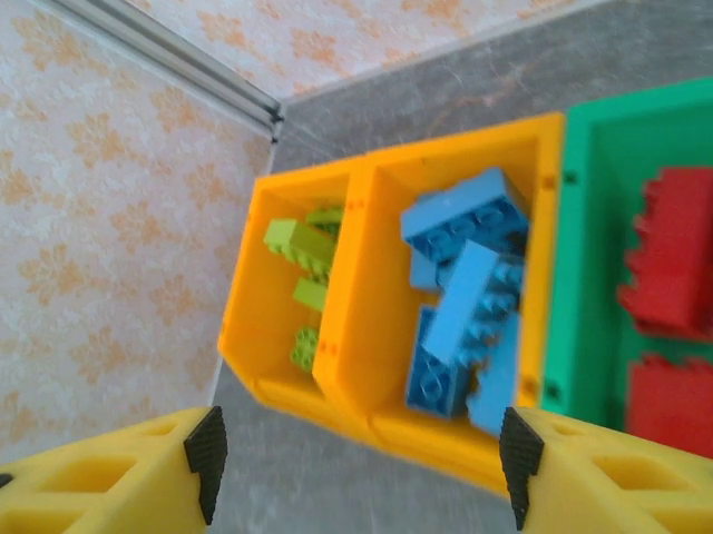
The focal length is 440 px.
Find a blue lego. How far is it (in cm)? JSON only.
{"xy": [481, 211], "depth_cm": 22.8}
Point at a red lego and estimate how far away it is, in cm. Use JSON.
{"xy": [670, 395], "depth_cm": 17.7}
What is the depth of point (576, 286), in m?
0.172
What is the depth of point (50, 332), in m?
0.419
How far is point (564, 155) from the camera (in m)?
0.189
